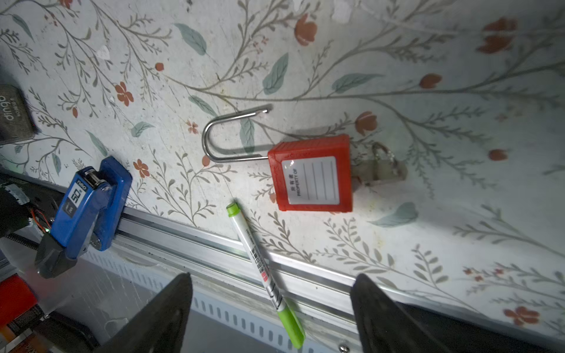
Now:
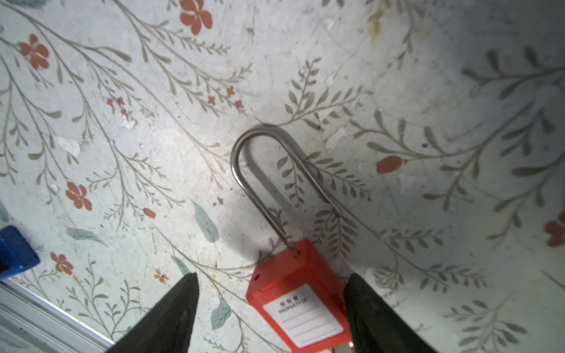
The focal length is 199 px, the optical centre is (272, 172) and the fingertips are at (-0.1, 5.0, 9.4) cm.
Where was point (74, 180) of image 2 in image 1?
[116, 81]
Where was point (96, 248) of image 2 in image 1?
[149, 134]
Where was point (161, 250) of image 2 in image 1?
[180, 98]
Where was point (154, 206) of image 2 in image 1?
[158, 56]
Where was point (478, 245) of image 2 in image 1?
out of view
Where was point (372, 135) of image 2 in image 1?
out of view
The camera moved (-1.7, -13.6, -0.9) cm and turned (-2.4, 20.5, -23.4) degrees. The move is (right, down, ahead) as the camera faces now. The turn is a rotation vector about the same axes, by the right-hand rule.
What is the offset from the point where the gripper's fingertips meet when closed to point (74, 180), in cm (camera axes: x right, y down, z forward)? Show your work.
In image 1: (116, 81)
Lens distortion: small
With the camera's turn undone = (116, 81) rotated by (2.4, -20.5, 23.4) degrees = (31, -72)
Shift in y = -72 - 180 = -252 px
Pixels from centre = -72 - 172 = -244 px
Depth = (focal length * move down - pixels from centre * move ahead) / shift = (199 * (-13.6) - (-244) * (-0.9)) / (-252) = (-2706.4 - 219.6) / (-252) = -2926 / (-252) = 11.6 cm
Right of the camera = (x - centre x) * depth / focal length = (74 - 272) * 11.6 / 199 = -11.5 cm
Down from the camera = (y - centre y) * depth / focal length = (180 - 172) * 11.6 / 199 = 0.5 cm
From the fingertips = (right, down, depth) - fingertips = (-11.5, 0.5, 11.6) - (-0.1, 5.0, 9.4) = (-11.4, -4.5, 2.2) cm
Between the fingers? no
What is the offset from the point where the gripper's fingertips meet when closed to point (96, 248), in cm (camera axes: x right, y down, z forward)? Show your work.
In image 1: (149, 134)
Lens distortion: small
With the camera's turn undone = (149, 134) rotated by (2.4, -20.5, 23.4) degrees = (57, 29)
Shift in y = 29 - 248 = -219 px
Pixels from centre = 29 - 172 = -143 px
Depth = (focal length * move down - pixels from centre * move ahead) / shift = (199 * (-13.6) - (-143) * (-0.9)) / (-219) = (-2706.4 - 128.7) / (-219) = -2835.1 / (-219) = 12.9 cm
Right of the camera ~ -11.5 cm
Down from the camera ~ 4.7 cm
From the fingertips = (right, down, depth) - fingertips = (-11.5, 4.7, 12.9) - (-0.1, 5.0, 9.4) = (-11.4, -0.3, 3.5) cm
Between the fingers? no
